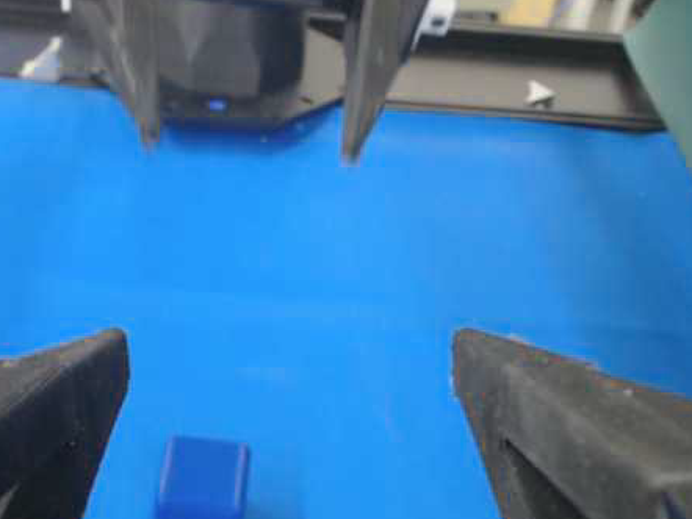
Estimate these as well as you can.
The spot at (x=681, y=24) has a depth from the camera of 815mm.
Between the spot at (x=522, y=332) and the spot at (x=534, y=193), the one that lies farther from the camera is the spot at (x=534, y=193).
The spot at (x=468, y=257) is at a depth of 655mm.
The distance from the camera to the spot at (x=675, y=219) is 718mm.
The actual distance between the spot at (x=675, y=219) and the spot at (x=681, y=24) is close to 187mm.
